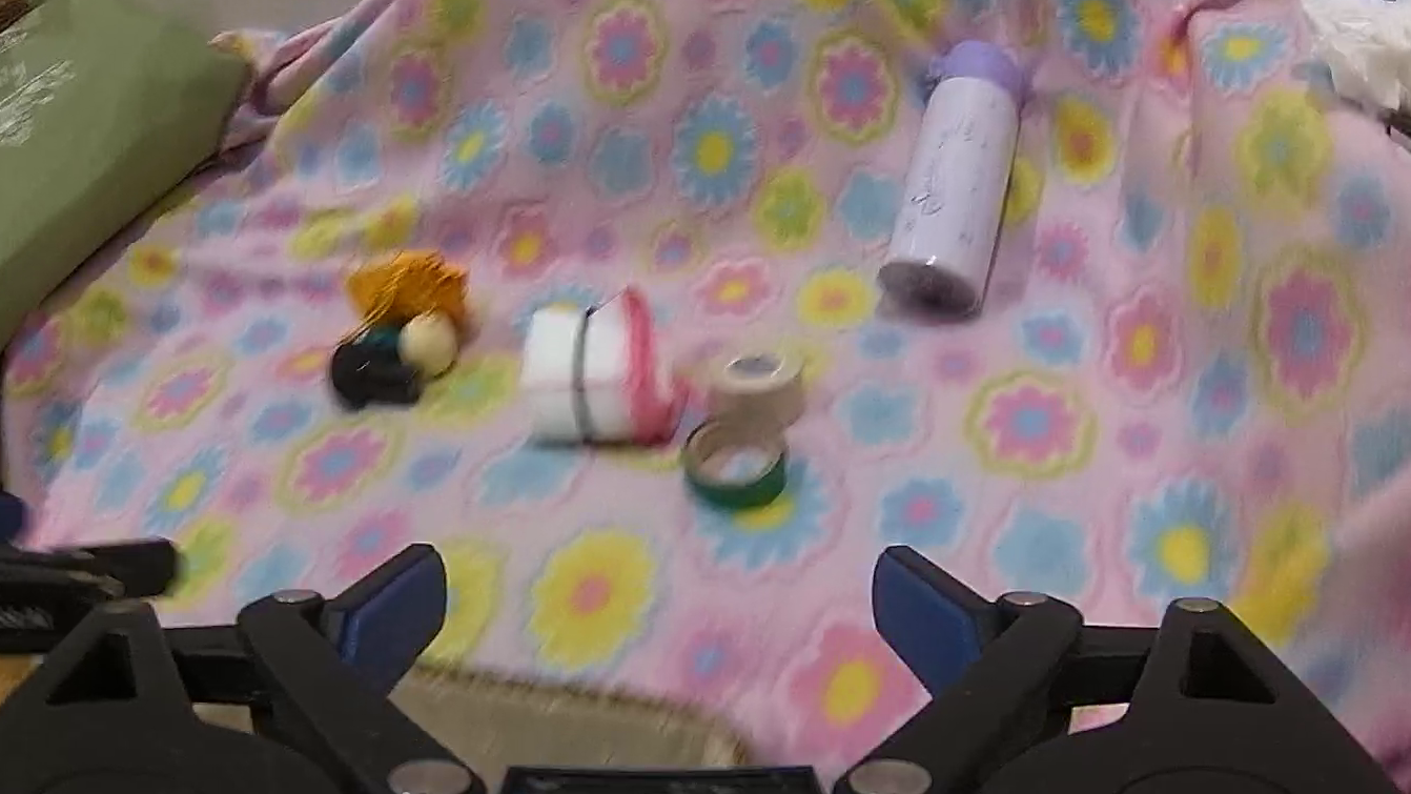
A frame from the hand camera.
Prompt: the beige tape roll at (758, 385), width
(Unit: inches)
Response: around 1.8 inches

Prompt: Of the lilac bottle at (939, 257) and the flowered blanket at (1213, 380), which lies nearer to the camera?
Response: the flowered blanket

